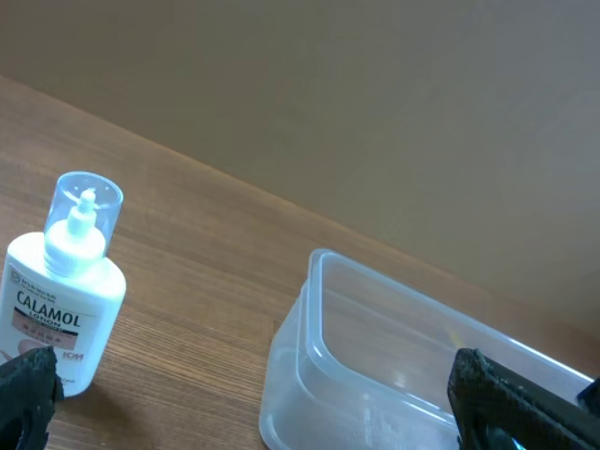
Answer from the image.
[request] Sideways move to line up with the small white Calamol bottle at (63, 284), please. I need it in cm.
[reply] 9.1 cm to the left
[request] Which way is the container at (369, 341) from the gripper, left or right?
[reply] right
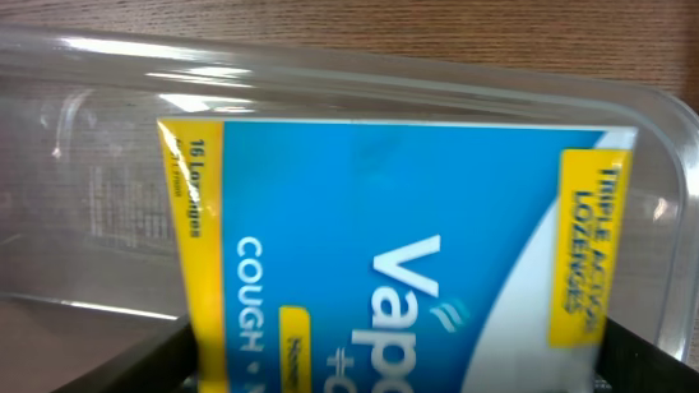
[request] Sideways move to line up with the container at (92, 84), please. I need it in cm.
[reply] 14.7 cm to the left
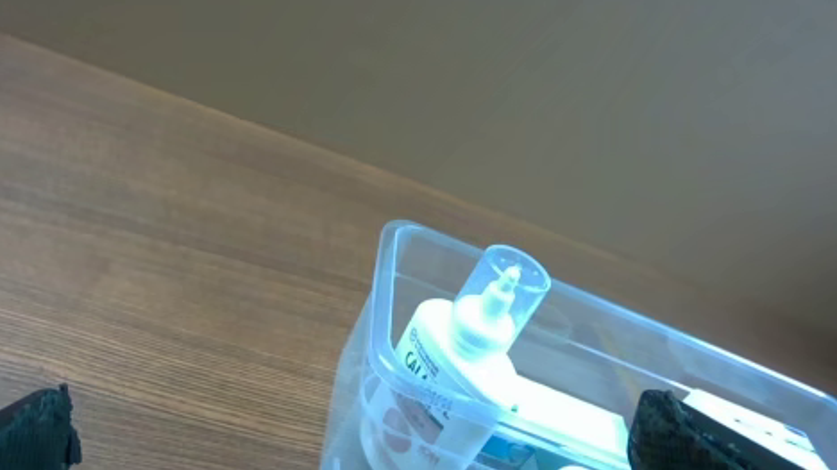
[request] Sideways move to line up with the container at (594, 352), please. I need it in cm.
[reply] 15.0 cm to the right
